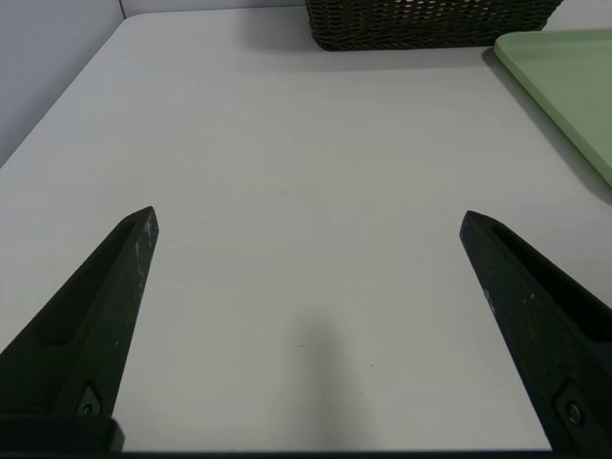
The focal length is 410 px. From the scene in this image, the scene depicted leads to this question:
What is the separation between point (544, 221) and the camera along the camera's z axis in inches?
9.90

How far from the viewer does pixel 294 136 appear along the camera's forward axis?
0.321 meters

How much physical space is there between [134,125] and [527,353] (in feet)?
1.094

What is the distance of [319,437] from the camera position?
16.3 cm

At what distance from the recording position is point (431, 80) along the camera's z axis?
386 millimetres

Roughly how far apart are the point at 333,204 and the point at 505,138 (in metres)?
0.150

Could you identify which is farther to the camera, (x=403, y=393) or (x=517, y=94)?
(x=517, y=94)

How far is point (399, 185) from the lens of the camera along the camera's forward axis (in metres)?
0.276

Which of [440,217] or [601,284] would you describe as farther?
[440,217]

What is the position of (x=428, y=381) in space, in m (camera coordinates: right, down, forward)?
(0.053, 0.066, 0.180)

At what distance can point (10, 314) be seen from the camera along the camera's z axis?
20.3 centimetres

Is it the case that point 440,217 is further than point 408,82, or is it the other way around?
point 408,82

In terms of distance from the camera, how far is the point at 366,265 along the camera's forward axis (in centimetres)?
22.7

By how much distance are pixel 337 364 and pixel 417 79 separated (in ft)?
0.981

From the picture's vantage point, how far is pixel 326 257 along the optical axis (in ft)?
0.758

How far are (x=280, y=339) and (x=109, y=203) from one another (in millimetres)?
156

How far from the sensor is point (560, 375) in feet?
0.272

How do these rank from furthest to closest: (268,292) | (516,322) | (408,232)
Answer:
(408,232) → (268,292) → (516,322)

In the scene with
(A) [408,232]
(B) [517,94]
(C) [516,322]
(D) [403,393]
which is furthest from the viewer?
(B) [517,94]

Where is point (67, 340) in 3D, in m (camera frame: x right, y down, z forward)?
(-0.043, 0.020, 0.071)

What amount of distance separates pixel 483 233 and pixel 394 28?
14.70 inches

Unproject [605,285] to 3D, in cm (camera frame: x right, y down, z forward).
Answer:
(15.1, 2.8, 21.7)

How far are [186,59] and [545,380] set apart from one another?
0.447 m
